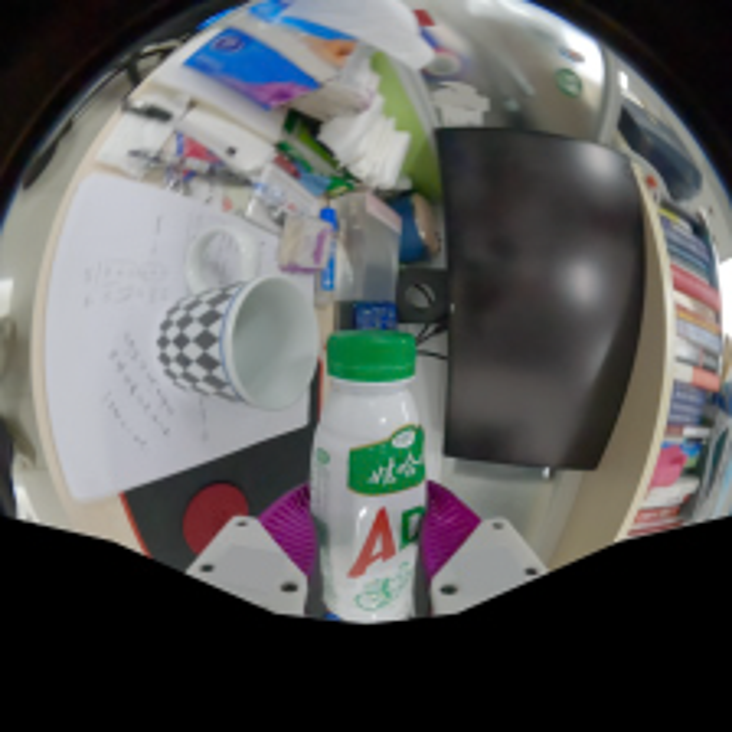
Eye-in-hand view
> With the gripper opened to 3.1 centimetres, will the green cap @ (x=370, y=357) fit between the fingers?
yes
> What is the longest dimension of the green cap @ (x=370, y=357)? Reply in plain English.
I make the green cap @ (x=370, y=357) about 3.0 centimetres.
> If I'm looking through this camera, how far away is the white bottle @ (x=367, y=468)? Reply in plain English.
About 9.5 centimetres from the camera.
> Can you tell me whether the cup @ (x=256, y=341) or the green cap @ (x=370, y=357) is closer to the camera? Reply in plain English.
Closer: the green cap
